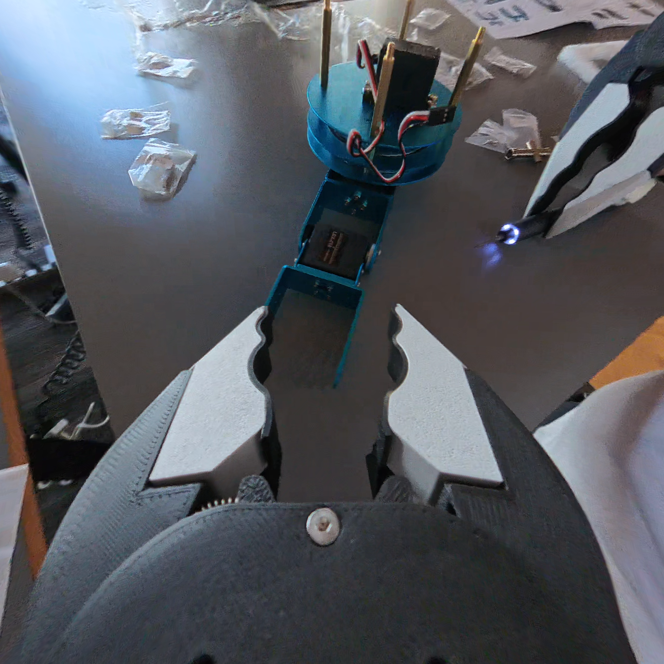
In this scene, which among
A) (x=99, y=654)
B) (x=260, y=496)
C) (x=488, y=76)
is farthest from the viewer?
(x=488, y=76)

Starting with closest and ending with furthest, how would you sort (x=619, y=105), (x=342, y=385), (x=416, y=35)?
(x=342, y=385)
(x=619, y=105)
(x=416, y=35)

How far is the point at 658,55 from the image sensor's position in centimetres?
18.3

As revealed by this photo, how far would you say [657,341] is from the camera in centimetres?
74.5

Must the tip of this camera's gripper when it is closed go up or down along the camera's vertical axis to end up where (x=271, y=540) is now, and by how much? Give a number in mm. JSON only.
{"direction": "down", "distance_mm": 50}

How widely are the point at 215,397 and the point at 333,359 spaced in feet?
0.355

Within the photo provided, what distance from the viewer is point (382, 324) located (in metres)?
0.199

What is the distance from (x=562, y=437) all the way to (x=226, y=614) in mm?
231

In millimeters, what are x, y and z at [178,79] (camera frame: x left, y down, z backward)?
(167, -275, -303)

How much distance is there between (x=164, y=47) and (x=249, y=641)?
0.508 metres

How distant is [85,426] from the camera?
1052 millimetres

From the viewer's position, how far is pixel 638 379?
0.214 meters

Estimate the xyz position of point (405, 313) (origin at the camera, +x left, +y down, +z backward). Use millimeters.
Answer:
(-32, -8, -122)

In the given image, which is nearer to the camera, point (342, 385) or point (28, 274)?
point (342, 385)

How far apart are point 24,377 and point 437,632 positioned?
1.680m

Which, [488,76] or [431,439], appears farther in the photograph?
[488,76]

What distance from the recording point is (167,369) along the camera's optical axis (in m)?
0.173

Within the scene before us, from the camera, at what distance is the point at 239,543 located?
1.89 inches

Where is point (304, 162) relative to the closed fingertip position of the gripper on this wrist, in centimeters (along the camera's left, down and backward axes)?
(2.5, -14.6, -11.1)

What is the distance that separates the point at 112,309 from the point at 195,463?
174mm

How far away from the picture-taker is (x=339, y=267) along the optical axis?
0.188m

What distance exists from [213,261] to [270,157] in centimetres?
12.8

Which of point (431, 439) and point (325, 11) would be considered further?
point (325, 11)

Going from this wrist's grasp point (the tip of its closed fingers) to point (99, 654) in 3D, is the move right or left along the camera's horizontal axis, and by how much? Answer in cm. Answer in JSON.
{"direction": "left", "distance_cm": 3.1}

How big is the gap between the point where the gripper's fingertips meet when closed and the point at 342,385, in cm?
5.5

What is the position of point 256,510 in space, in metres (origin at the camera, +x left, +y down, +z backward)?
(0.014, 0.034, -0.052)

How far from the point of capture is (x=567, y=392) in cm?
18.7
